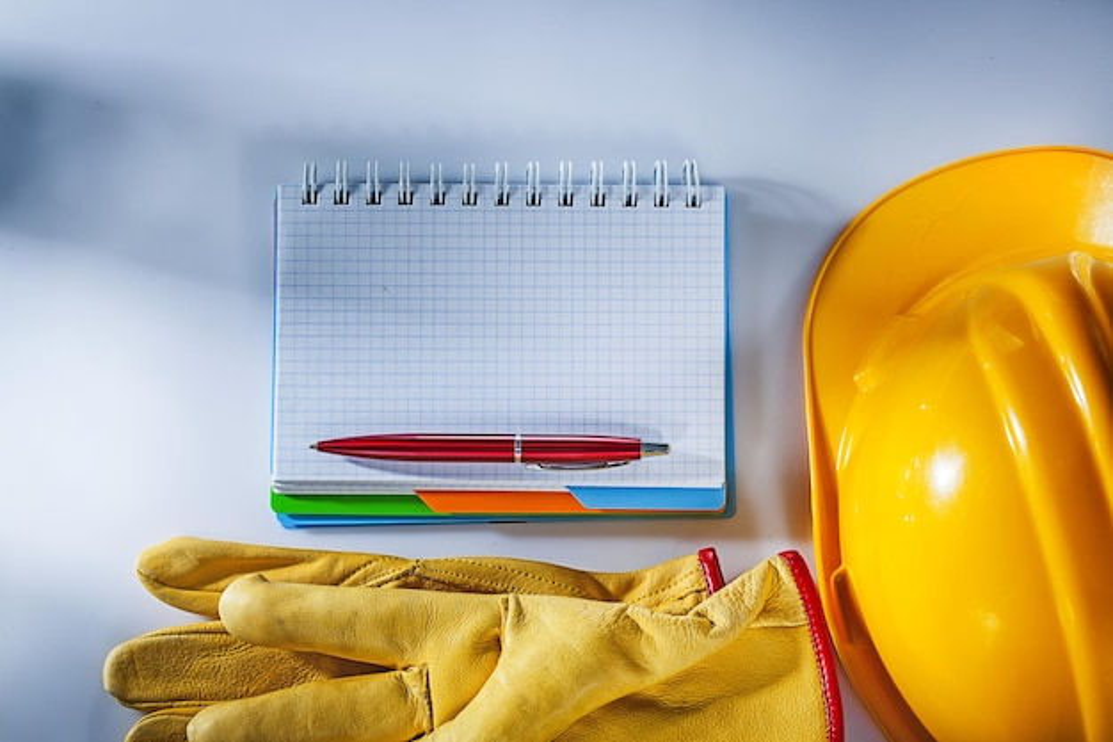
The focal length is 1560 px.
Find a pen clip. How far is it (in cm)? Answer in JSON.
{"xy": [578, 467], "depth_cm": 61.7}
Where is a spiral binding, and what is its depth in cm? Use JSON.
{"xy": [507, 189], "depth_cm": 62.6}
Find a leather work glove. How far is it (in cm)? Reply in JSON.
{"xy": [493, 575], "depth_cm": 60.5}
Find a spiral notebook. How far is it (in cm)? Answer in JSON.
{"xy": [498, 340], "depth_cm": 62.2}
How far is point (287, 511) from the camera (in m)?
0.617
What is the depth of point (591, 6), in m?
0.633
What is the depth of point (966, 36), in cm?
63.6
